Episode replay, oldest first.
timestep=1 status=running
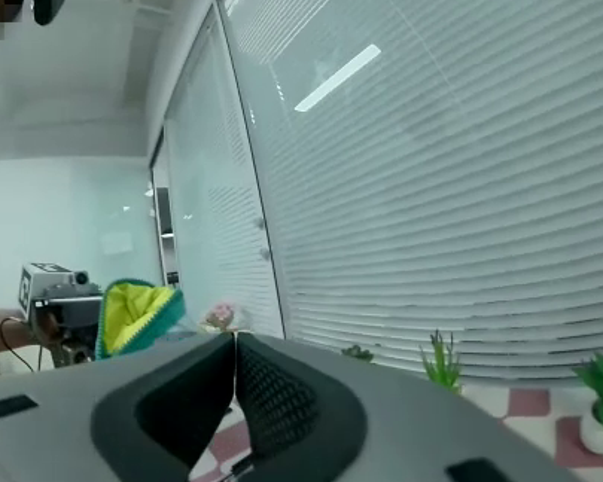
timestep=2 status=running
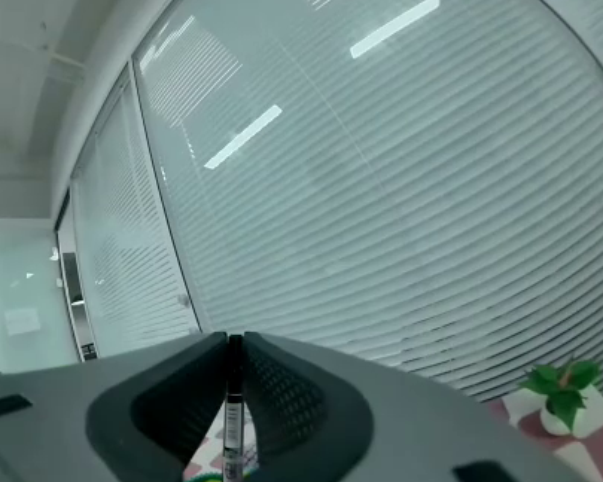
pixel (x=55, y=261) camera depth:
1.31 meters
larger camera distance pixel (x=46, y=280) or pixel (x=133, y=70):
Pixel (x=46, y=280)
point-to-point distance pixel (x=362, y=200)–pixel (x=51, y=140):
2.97 meters
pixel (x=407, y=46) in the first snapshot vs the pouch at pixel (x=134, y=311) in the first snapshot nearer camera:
The pouch at pixel (x=134, y=311) in the first snapshot
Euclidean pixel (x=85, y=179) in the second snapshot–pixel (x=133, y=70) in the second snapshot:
0.79 meters
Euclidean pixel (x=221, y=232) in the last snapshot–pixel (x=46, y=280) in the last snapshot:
2.17 meters
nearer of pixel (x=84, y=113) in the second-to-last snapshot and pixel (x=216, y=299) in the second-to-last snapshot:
Pixel (x=216, y=299) in the second-to-last snapshot
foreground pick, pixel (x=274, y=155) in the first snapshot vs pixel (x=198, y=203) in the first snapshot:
Pixel (x=274, y=155) in the first snapshot
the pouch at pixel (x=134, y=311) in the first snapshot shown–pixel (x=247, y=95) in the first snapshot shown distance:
0.77 meters
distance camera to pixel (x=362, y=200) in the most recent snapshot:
0.41 meters
